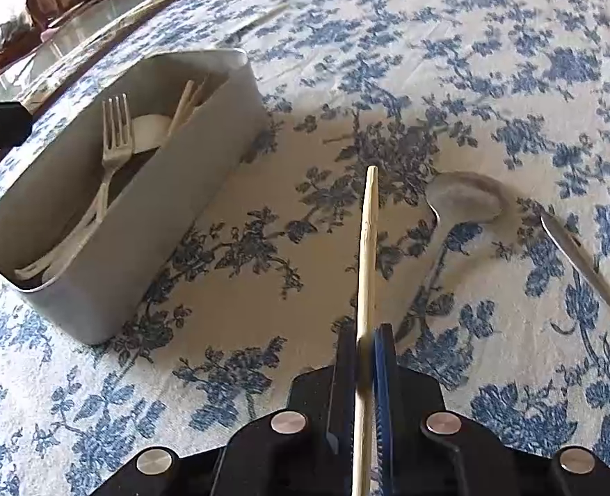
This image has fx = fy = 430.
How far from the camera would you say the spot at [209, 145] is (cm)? 24.6 centimeters.
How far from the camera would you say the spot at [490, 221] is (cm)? 20.5 centimeters.
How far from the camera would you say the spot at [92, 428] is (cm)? 18.3 centimeters.
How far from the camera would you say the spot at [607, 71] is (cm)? 26.7 centimeters.
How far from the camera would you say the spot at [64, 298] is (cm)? 18.0 centimeters.
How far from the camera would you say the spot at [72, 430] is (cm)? 18.3 centimeters.
